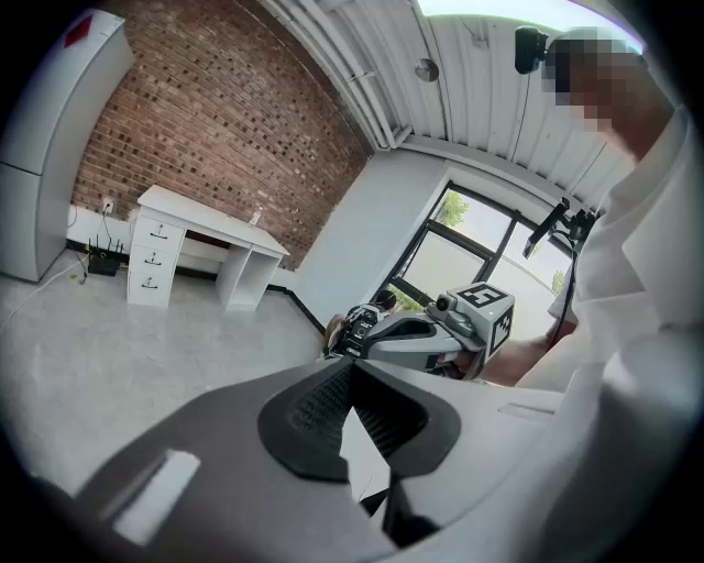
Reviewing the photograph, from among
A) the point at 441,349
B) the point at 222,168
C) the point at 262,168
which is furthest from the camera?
the point at 262,168

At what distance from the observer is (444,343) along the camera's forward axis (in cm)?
16.2

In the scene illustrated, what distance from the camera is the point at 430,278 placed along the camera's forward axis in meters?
1.885

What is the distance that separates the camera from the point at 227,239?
3.308 feet

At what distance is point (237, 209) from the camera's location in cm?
140.3

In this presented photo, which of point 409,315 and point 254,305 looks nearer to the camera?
point 409,315

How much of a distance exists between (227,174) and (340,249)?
1519mm

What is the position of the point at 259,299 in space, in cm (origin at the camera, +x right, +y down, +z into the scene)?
(-96.3, 19.9, 159.7)

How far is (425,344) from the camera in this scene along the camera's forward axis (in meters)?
0.161

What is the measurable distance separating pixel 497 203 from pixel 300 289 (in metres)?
2.872

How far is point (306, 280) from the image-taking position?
2.382 m

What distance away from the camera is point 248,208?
148.1 centimetres

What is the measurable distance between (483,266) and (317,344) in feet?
6.929

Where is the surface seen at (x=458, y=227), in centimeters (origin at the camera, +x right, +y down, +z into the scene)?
(129.4, -65.2, 176.9)

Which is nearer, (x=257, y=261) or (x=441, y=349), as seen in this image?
(x=441, y=349)

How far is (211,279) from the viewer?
4.965ft

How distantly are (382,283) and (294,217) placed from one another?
1.370 meters

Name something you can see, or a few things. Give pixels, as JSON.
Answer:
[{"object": "desk", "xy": [199, 221]}]
